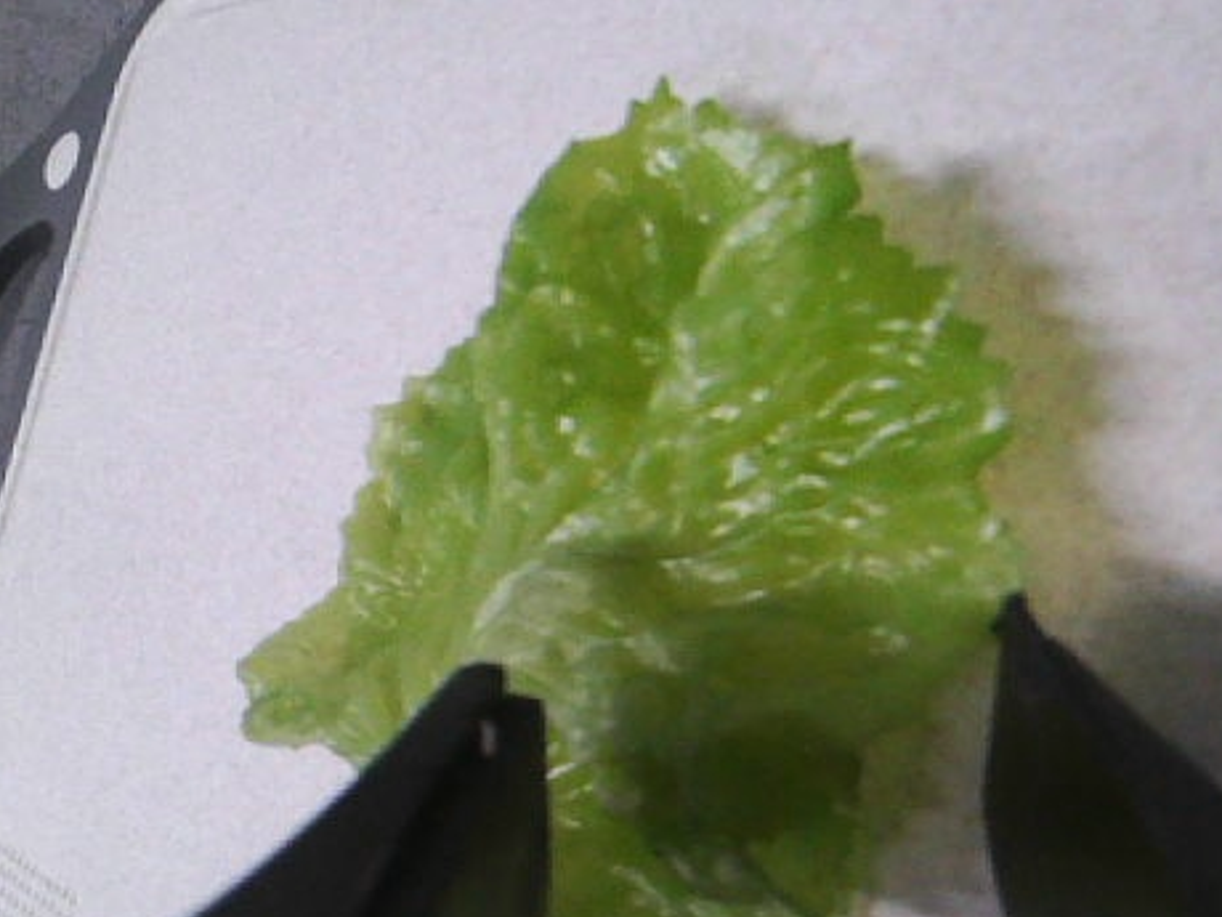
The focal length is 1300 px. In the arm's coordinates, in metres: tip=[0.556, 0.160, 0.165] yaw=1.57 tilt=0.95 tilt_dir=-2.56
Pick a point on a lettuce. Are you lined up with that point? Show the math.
Lettuce: at (692, 503)
Going straight down, the gripper lands at: (803, 756)
Offset right in the image ≈ -0.010 m
Offset up in the image ≈ 0.025 m
Image right, in the arm's axes = (cos(yaw), sin(yaw)) = (cos(1.57), sin(1.57)) = (0.001, 1.000)
Image up, in the arm's axes = (-sin(yaw), cos(yaw)) = (-1.000, 0.001)
Move = offset right · image right + offset up · image up = -0.010 · (0.001, 1.000) + 0.025 · (-1.000, 0.001) = (-0.025, -0.010) m
Target = tip + move = (0.556, 0.160) + (-0.025, -0.010) = (0.531, 0.150) m
Distance to move = √((-0.025)² + (-0.010)²) = 0.027 m
Lined up (within 0.02 m)? 0.027 ≥ 0.02, so no
